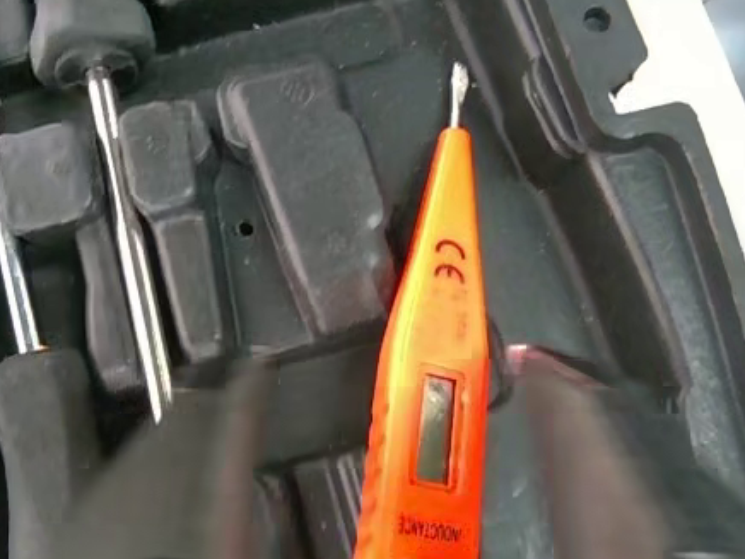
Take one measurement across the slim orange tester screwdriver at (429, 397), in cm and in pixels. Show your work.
Physical size ≈ 1.7 cm
Endpoints: (375, 391), (485, 405)
Size in the image = √((485 - 375)² + (405 - 391)²) = 111 px
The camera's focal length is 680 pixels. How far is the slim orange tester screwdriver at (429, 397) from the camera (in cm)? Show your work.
Depth = focal length × physical size / size in the image = 680 × 1.7 / 111 = 10.4 cm
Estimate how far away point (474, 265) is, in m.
0.115
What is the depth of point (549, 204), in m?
0.132
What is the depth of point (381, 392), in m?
0.108
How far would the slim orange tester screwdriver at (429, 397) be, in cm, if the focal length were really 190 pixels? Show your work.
Depth = focal length × physical size / size in the image = 190 × 1.7 / 111 = 2.9 cm
